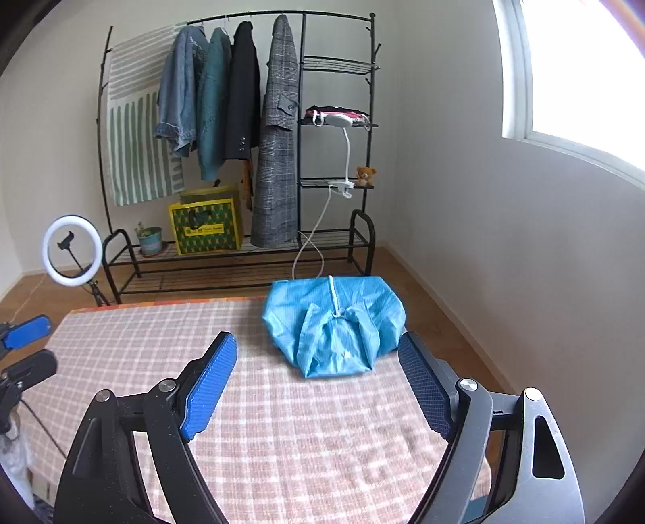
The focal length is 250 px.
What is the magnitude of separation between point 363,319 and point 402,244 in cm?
125.2

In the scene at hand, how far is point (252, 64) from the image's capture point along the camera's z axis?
689mm

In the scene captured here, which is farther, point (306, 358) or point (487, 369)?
point (487, 369)

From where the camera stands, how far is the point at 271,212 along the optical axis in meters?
0.992

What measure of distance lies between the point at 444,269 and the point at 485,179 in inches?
21.52

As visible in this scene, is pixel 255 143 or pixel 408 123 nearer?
pixel 255 143

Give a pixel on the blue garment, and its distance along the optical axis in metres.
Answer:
(335, 327), 0.532 metres

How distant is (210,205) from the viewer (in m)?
1.044

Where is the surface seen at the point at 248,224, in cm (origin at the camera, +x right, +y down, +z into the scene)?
(-37.8, -23.3, 129.0)

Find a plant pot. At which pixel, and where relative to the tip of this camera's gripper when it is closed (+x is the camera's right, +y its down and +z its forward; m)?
[150,241], offset (-0.890, -0.179, 0.971)

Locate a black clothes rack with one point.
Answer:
[242, 258]

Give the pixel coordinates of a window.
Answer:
[585,81]

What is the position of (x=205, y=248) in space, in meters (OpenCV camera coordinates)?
(-0.554, -0.097, 1.138)

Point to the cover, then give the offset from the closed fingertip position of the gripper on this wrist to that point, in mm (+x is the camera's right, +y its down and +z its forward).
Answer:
[302,435], offset (-29, 257, 236)

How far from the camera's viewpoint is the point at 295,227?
1162mm

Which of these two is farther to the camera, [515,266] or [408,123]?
[408,123]

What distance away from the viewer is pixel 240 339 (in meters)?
0.567

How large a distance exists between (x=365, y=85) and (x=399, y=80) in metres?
0.264

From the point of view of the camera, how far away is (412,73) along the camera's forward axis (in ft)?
3.760

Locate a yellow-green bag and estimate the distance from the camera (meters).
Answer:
[206, 228], 1.090 meters

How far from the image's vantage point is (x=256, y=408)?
1.345ft

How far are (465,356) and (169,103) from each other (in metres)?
1.587

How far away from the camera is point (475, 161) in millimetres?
886
